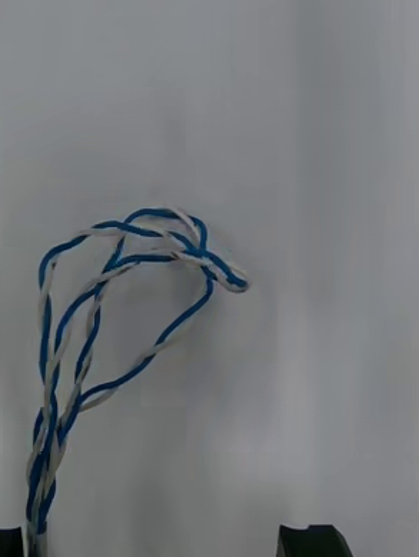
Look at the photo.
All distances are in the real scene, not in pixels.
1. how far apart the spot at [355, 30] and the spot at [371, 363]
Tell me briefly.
roughly 6.4 centimeters
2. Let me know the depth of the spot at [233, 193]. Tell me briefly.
Roughly 10.8 centimeters from the viewpoint.
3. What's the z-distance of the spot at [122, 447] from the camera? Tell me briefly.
12.7 centimeters.
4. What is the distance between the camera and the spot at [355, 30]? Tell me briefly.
Around 9.9 centimeters.
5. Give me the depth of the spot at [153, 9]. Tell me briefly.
That's 9.8 centimeters.
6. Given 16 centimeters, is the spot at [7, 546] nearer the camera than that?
Yes.
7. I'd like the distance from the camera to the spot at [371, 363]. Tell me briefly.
That's 12.0 centimeters.
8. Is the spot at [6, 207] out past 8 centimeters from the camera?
Yes.
